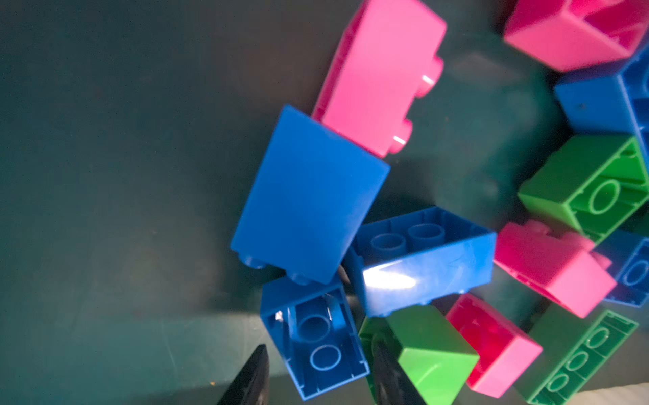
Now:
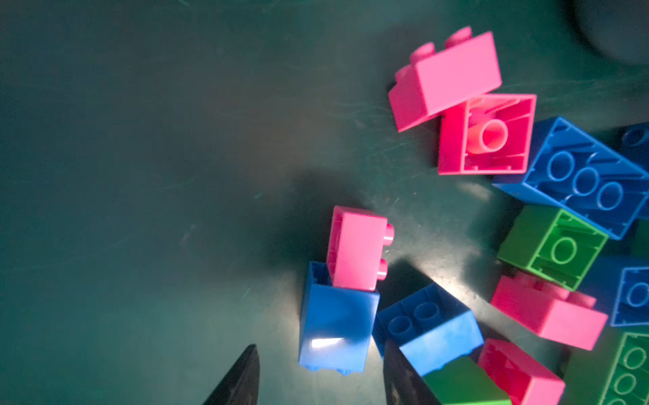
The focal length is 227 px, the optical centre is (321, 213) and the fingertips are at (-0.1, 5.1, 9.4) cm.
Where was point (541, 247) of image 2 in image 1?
[589, 182]
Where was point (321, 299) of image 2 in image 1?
[293, 140]
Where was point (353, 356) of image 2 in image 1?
[322, 256]
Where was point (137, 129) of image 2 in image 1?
out of view
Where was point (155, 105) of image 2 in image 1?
out of view
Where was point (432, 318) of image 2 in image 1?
[433, 238]
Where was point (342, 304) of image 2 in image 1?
[328, 164]
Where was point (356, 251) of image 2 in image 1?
[377, 74]
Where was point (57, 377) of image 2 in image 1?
out of view
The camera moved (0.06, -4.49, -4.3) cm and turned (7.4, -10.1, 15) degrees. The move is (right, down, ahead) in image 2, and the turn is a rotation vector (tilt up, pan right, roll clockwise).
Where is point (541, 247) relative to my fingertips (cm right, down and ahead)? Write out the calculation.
Same point in image 1: (589, 182)
Lens distortion: small
With the camera's turn undone = (589, 182) rotated by (-7.4, 10.1, -15) degrees = (678, 117)
Parallax in x = 678 - 541 = 137 px
Pixels from centre = 678 - 321 = 357 px
Depth = (focal length · move right - pixels from centre · move ahead) / parallax = (227 · 0.06 - 357 · (-4.3)) / 137 = (13.62 - (-1535.1)) / 137 = 1548.72 / 137 = 11.3 cm
Right of the camera ≈ 11.0 cm
Down from the camera ≈ 1.5 cm
Offset = (right, down, depth) - fingertips = (11.0, 1.5, 11.3) - (-0.1, 5.1, 9.4) = (11.1, -3.6, 1.9) cm
Between the fingers? no
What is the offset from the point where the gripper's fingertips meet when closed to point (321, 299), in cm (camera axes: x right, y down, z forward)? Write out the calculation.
Same point in image 1: (293, 140)
Lens distortion: small
With the camera's turn undone = (293, 140) rotated by (-7.4, 10.1, -15) degrees = (320, 176)
Parallax in y = 176 - 299 = -123 px
Pixels from centre = 176 - 213 = -37 px
Depth = (focal length · move down - pixels from centre · move ahead) / parallax = (227 · (-4.49) - (-37) · (-4.3)) / (-123) = (-1019.23 - 159.1) / (-123) = -1178.33 / (-123) = 9.6 cm
Right of the camera ≈ 0.0 cm
Down from the camera ≈ 3.4 cm
Offset = (right, down, depth) - fingertips = (0.0, 3.4, 9.6) - (-0.1, 5.1, 9.4) = (0.1, -1.7, 0.2) cm
Between the fingers? maybe
